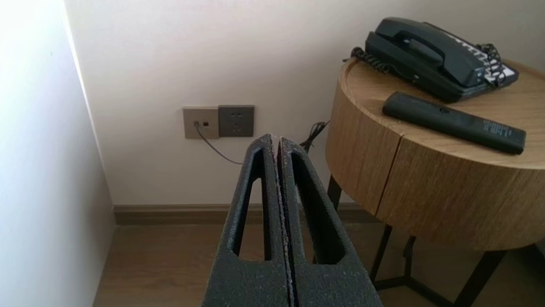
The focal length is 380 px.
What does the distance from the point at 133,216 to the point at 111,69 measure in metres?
0.45

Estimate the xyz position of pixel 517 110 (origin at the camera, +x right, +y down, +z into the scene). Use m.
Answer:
(0.383, -0.068, 0.618)

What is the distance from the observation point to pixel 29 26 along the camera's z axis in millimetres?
596

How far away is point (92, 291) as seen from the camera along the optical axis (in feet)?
2.92

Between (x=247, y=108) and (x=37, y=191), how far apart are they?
0.48 m

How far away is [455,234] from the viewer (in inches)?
21.62

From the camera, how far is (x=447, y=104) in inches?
24.11

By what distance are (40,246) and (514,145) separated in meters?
0.75

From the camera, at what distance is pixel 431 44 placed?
0.62m

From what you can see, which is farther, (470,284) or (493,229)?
(470,284)

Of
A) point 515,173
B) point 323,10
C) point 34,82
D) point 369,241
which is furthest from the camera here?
point 369,241

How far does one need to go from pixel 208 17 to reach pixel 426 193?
1.763 ft

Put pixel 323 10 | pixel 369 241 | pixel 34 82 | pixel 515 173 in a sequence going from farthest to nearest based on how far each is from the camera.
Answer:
pixel 369 241
pixel 323 10
pixel 34 82
pixel 515 173

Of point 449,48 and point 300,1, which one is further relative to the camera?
point 300,1

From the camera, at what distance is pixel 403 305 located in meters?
0.98

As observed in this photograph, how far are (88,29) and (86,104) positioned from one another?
17.6cm

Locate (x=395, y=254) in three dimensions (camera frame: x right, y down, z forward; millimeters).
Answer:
(348, 287, 1095)

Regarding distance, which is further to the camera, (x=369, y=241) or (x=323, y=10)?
(x=369, y=241)

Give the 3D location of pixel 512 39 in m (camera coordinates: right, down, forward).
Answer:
(0.522, -0.250, 0.863)

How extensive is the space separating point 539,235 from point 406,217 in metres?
0.19

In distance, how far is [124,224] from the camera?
3.548 feet

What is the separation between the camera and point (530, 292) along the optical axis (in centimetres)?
103.7

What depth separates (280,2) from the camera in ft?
2.52
